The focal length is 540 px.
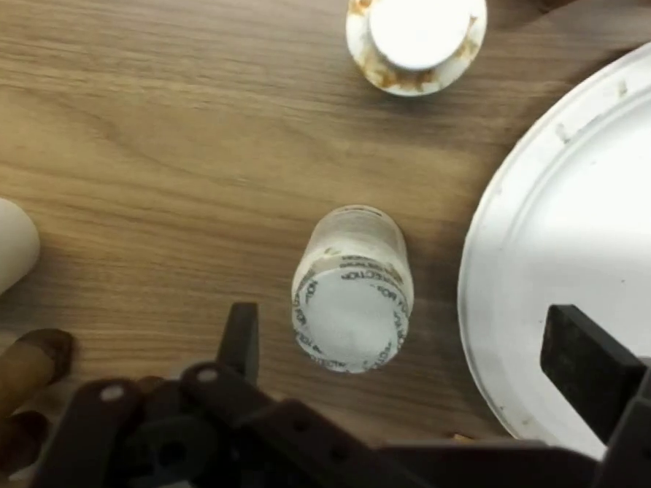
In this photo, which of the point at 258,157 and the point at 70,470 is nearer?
the point at 70,470

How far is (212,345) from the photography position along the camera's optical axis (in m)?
0.283

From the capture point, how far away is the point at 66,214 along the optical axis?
0.885ft

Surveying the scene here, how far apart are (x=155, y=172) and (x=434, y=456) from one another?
0.680ft

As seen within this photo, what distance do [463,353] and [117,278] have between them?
182 mm

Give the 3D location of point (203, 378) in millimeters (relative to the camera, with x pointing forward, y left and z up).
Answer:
(111, 26, -28)

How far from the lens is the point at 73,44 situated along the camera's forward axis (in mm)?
245

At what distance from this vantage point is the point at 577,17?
0.735ft

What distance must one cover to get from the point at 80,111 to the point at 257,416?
21.4 cm

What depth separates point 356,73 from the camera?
0.238 metres

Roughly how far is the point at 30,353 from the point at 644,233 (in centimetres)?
29.8

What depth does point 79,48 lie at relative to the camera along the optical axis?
0.805 ft

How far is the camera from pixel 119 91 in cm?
24.9

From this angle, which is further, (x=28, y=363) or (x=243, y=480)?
(x=28, y=363)

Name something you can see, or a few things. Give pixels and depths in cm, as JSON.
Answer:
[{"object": "white plate", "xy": [634, 224], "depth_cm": 24.3}, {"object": "paper cup", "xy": [1, 254], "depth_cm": 24.1}, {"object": "white bottle", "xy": [351, 297], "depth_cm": 16.6}]

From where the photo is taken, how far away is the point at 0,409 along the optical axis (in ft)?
0.779

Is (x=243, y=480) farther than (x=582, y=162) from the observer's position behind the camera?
No

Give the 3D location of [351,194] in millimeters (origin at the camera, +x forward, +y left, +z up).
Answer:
(253, -12, 23)
